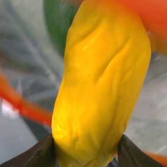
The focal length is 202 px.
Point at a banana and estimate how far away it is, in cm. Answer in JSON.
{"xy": [100, 88], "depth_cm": 9.5}
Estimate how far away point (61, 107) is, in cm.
10.8
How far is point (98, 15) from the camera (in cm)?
8.3
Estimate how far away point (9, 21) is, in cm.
36.1
